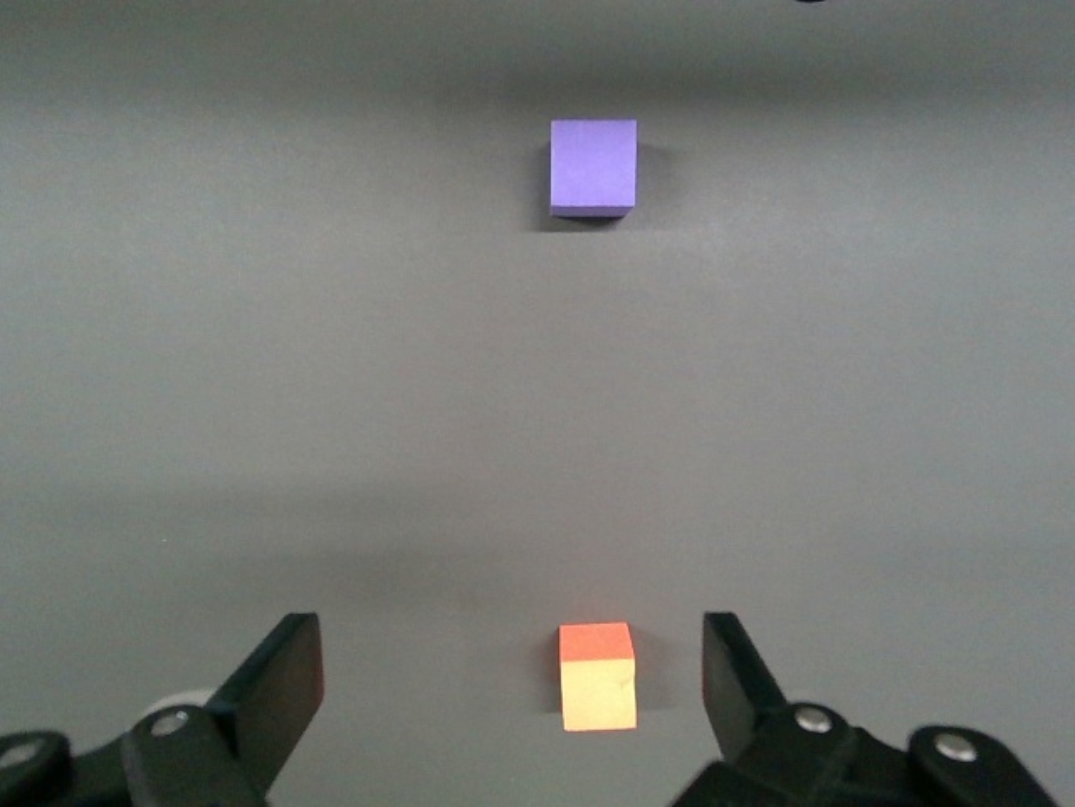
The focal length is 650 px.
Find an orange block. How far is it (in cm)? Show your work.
Position in the image: (597, 675)
Opposite edges: (560, 678), (636, 675)
Size in pixels = √((636 − 560)² + (678 − 675)²) = 76 px
Physical size ≈ 6.2 cm
Distance = focal length × physical size ÷ size in pixels = 650 × 6.2 ÷ 76 = 53.0 cm
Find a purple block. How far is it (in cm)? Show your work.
Position in the image: (593, 165)
Opposite edges: (550, 168), (635, 168)
Size in pixels = 635 − 550 = 85 px
Physical size ≈ 6.2 cm
Distance = focal length × physical size ÷ size in pixels = 650 × 6.2 ÷ 85 = 47.4 cm
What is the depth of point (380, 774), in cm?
60.8
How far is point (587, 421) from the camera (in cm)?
55.3
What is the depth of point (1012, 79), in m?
0.507
